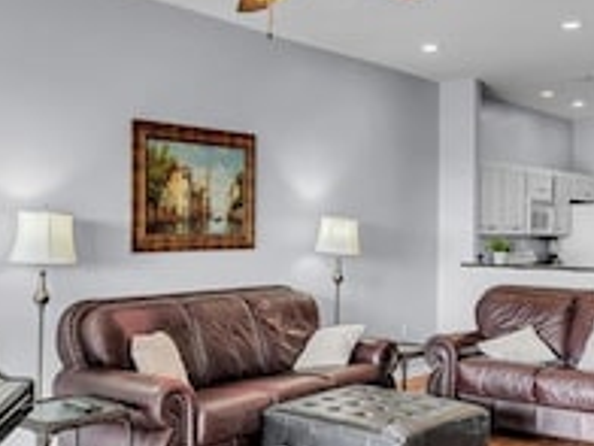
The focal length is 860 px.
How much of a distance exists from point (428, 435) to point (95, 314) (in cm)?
179

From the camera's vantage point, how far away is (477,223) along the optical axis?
7.52 m

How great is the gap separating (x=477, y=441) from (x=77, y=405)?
6.40 ft

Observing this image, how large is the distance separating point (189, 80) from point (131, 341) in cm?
173

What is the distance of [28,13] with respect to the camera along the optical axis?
433 centimetres

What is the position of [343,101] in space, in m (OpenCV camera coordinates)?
(0.35, -0.91, 6.53)

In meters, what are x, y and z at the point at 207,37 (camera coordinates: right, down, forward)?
(-0.57, -1.16, 5.38)

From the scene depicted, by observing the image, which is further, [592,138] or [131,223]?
[592,138]

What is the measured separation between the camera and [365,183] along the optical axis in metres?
6.73

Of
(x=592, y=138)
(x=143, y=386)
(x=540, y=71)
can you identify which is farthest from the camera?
(x=592, y=138)

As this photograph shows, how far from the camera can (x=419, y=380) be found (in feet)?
22.9

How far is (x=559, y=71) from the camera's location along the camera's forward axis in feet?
22.9

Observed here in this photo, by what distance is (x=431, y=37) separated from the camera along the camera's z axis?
5877 millimetres

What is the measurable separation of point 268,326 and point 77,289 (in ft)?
3.99

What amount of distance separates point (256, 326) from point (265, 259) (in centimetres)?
81

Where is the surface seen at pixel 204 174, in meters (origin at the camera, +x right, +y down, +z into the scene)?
(-0.59, -0.30, 5.36)

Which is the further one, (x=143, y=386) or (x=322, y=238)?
(x=322, y=238)

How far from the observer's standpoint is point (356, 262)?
21.8 feet

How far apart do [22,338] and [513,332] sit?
3.27 meters

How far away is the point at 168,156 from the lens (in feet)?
16.7

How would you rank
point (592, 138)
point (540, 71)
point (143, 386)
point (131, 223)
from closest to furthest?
point (143, 386) → point (131, 223) → point (540, 71) → point (592, 138)

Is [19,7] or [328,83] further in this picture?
[328,83]

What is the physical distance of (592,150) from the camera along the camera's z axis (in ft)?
33.3
